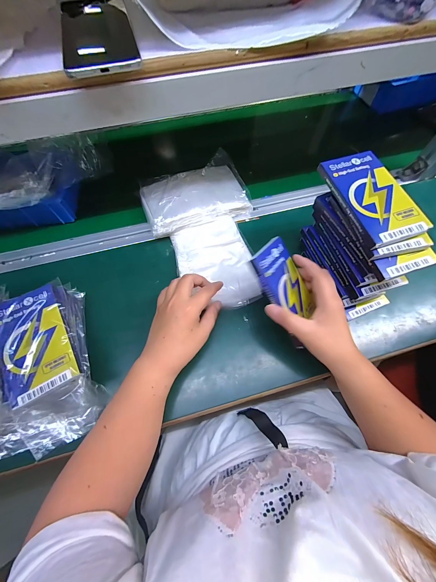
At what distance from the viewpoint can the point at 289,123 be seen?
2.575 feet

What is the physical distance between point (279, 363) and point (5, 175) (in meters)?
0.48

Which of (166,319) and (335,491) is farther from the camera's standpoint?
(166,319)

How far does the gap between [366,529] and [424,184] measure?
60.3 cm

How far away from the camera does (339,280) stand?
35.6 cm

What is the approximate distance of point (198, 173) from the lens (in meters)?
0.45

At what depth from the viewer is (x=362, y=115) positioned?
0.63 meters

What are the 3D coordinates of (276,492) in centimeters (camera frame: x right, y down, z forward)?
(5.4, 18.4, 21.7)

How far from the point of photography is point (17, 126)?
0.869ft

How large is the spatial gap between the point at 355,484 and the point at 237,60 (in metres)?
0.44

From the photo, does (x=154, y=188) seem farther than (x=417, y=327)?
Yes

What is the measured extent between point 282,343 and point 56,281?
1.096 ft

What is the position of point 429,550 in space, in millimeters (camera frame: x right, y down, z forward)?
(133, 162, 149)

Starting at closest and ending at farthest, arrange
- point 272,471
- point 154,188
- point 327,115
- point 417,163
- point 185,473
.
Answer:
point 272,471
point 185,473
point 154,188
point 417,163
point 327,115

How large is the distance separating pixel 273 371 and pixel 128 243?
1.097 ft

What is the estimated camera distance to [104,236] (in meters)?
0.43

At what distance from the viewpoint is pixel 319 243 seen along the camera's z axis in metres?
0.37

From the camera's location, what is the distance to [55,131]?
27.6 cm

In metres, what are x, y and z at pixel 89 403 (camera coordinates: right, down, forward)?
(-0.165, 0.144, 0.303)

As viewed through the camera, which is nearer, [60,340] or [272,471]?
[272,471]

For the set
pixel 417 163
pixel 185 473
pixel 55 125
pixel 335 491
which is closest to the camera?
pixel 335 491

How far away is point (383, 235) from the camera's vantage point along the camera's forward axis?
0.27 meters

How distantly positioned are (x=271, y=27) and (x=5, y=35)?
28.1cm
